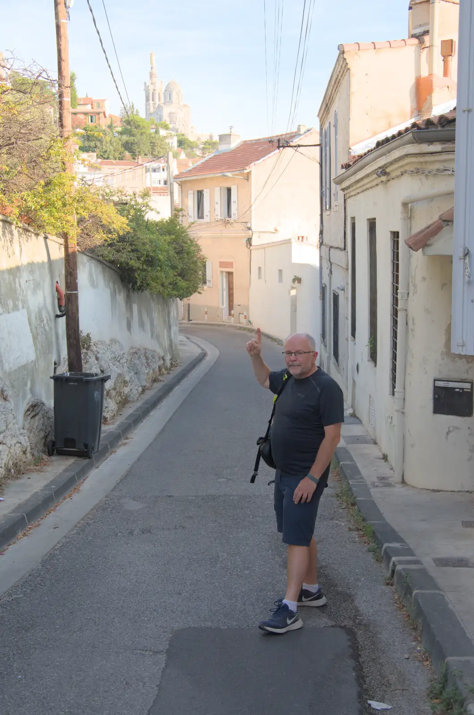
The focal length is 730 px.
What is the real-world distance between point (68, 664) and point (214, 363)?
682 inches

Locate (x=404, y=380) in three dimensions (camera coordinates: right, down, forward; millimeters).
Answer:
(1661, 233, 7191)

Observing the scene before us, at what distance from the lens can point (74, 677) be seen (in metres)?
3.98

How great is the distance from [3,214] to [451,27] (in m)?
8.33

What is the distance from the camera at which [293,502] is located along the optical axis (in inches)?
180

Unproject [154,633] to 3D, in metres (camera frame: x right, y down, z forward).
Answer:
(-0.51, 1.71, 4.49)

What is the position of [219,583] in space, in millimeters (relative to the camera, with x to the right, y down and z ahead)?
(-125, 1643, 5270)

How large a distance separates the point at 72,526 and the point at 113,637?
2.47m

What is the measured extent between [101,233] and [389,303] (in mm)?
5315

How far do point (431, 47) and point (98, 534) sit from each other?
33.5ft

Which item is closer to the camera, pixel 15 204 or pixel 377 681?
pixel 377 681

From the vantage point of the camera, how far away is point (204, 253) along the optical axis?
1464 inches

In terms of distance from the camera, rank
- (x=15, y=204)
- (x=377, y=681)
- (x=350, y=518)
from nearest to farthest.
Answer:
(x=377, y=681)
(x=350, y=518)
(x=15, y=204)

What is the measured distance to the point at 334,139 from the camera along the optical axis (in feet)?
49.7

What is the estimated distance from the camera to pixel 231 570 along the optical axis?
18.1 feet

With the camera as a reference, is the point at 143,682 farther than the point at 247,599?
No

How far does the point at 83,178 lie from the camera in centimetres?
1088

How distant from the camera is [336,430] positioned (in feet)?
14.7

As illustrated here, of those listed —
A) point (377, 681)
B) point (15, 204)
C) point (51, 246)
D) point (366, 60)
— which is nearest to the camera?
point (377, 681)

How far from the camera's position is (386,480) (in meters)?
7.49

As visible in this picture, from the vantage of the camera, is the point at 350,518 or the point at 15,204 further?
the point at 15,204

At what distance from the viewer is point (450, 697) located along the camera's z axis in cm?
350

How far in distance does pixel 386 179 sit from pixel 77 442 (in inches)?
189
